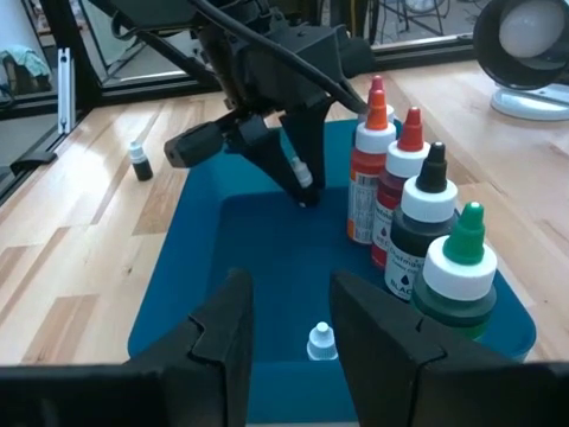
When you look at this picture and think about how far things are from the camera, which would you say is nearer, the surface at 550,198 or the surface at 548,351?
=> The surface at 548,351 is closer to the camera.
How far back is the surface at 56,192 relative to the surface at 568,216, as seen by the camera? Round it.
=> Estimated 11 cm.
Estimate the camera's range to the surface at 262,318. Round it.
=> About 27 cm.
